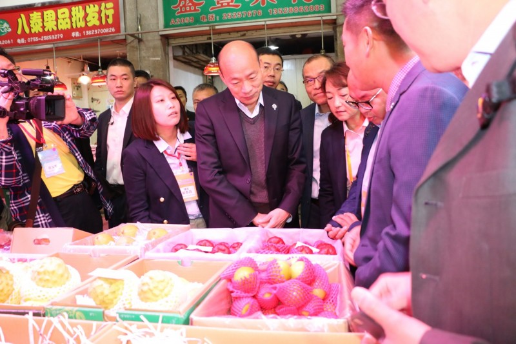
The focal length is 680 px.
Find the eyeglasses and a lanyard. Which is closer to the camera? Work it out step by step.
Eyeglasses: at (363, 103), depth ≈ 282.4 cm
Lanyard: at (349, 165), depth ≈ 355.5 cm
Compare the depths: 282.4 < 355.5
Answer: eyeglasses
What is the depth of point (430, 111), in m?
2.01
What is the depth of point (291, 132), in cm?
367.7
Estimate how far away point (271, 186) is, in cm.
362.2
